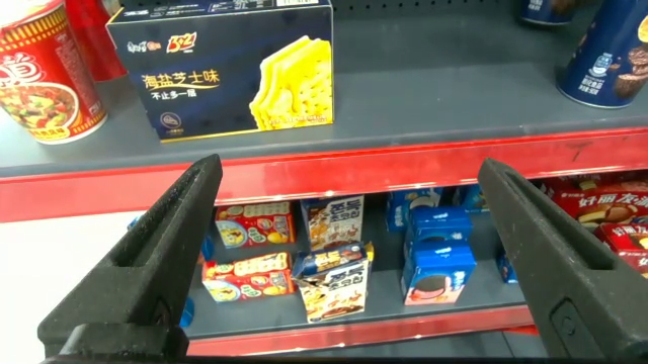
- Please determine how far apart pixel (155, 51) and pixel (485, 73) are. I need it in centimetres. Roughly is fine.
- 33 centimetres.
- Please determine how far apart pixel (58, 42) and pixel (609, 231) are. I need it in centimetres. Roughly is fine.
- 81 centimetres.
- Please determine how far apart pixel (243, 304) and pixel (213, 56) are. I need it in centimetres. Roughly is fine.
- 49 centimetres.
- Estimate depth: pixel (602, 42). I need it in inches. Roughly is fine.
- 11 inches.
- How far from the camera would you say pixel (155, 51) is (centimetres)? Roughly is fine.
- 24 centimetres.
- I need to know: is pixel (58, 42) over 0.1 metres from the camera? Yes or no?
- Yes.
